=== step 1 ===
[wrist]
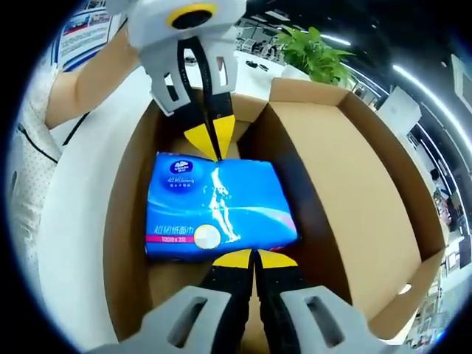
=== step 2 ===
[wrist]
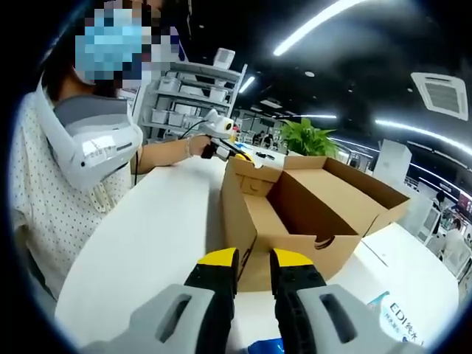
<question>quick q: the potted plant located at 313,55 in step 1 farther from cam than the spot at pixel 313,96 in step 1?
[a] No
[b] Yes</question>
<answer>[b]</answer>
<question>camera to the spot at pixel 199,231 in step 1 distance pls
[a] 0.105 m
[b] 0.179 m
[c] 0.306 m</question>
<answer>[a]</answer>
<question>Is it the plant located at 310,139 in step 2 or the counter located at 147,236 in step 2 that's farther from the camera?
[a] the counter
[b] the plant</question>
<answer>[b]</answer>
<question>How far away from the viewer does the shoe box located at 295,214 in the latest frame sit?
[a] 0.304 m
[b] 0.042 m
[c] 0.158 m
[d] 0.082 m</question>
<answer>[a]</answer>
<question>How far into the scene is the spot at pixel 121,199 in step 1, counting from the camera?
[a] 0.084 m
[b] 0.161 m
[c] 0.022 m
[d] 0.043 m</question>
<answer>[a]</answer>
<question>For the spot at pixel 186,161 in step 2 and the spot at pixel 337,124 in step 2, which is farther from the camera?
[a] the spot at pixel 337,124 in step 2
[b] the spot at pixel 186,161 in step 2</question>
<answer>[a]</answer>
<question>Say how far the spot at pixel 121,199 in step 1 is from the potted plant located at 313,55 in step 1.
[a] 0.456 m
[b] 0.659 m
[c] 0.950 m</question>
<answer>[b]</answer>
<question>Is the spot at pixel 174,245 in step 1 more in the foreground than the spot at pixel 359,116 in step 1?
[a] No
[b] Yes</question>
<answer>[b]</answer>
